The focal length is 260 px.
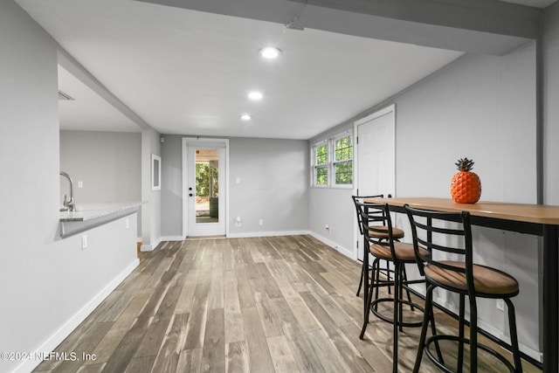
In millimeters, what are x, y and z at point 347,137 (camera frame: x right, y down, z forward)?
(1144, -827, 4391)

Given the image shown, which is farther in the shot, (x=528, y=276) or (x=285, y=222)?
(x=285, y=222)

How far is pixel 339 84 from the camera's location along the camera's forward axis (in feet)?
8.98

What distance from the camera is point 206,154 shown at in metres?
5.64

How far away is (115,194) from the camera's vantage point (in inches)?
197

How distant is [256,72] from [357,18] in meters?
1.20

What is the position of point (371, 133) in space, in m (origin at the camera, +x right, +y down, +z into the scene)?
(1.25, -0.72, 3.53)

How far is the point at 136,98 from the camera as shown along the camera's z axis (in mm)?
3119

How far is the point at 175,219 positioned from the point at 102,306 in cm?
295

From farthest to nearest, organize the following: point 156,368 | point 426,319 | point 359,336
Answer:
point 359,336, point 156,368, point 426,319

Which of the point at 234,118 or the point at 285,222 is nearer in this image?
the point at 234,118

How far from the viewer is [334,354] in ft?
5.75

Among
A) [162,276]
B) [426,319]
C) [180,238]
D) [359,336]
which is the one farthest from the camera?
[180,238]

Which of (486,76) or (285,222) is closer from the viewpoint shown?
(486,76)

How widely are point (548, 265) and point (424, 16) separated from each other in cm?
140

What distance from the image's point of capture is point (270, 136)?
5.68m

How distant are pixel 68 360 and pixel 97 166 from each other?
415 cm

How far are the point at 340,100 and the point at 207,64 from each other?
1718 mm

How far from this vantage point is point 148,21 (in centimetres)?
164

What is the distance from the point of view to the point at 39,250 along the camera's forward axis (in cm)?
167

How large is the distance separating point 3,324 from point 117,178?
13.4ft

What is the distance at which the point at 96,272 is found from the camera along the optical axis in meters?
2.51

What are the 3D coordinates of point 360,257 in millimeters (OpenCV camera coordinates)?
(1206, 1056, 3879)
